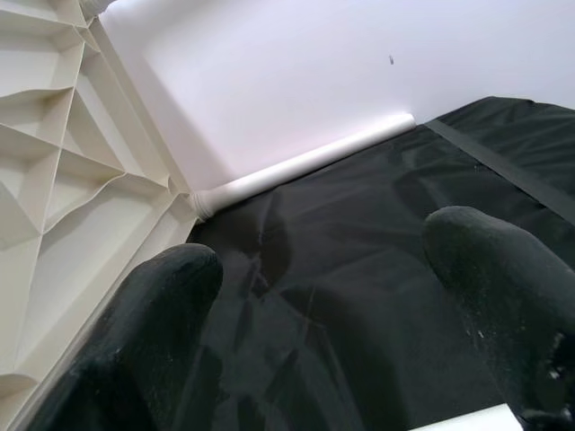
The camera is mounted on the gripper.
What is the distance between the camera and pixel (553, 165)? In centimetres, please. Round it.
33 cm.

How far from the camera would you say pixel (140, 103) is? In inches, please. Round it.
22 in.

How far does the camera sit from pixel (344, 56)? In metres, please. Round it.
0.54 m.

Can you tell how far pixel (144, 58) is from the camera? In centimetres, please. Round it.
55 cm.

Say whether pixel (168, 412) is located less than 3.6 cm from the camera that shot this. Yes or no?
No.

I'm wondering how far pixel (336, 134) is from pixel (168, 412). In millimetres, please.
550 mm.

